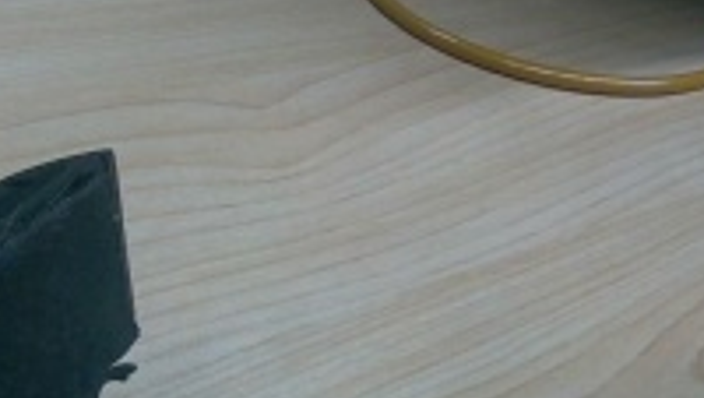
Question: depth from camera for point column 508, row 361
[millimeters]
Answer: 157mm, roughly.

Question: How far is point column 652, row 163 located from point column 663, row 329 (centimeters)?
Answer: 6.0cm or so.

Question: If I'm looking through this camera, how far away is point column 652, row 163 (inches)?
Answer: Looks like 8.2in.

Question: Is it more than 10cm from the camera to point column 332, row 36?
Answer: Yes.

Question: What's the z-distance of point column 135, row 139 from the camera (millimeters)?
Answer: Roughly 200mm from the viewpoint.

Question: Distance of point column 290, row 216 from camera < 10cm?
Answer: No.

